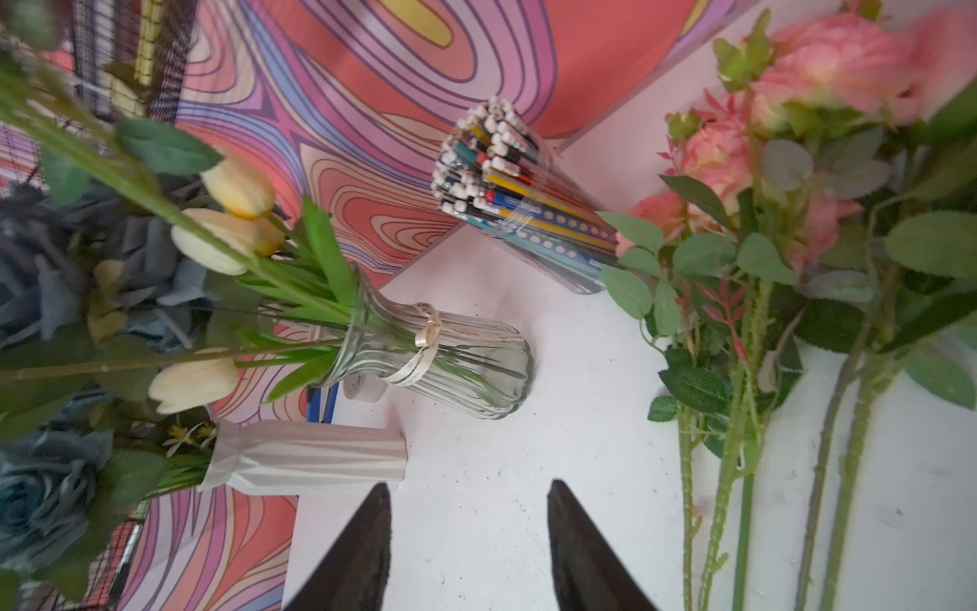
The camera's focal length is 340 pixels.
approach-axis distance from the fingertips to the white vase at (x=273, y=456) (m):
0.220
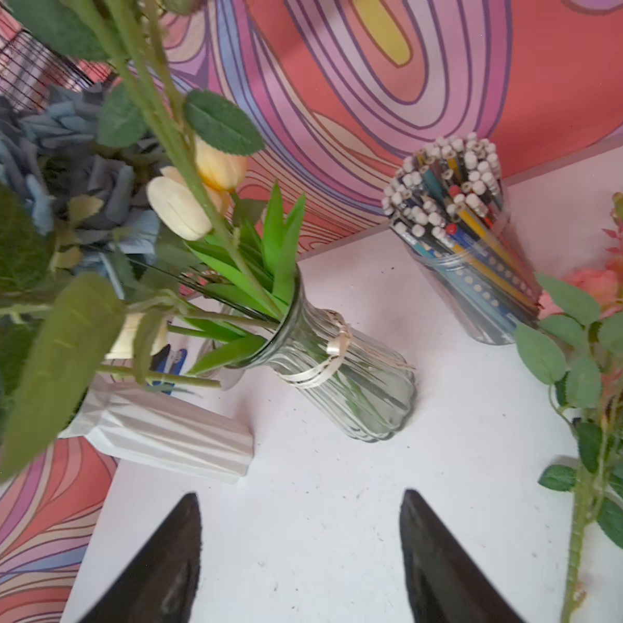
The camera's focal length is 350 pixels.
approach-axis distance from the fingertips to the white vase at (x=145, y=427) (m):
0.245
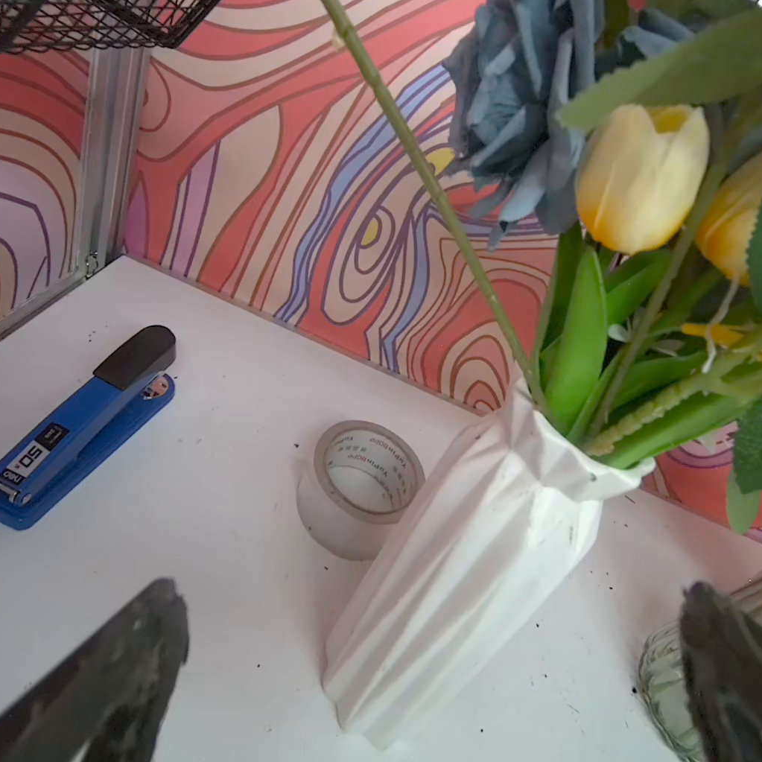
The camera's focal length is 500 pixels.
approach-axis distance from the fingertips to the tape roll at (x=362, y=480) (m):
0.280
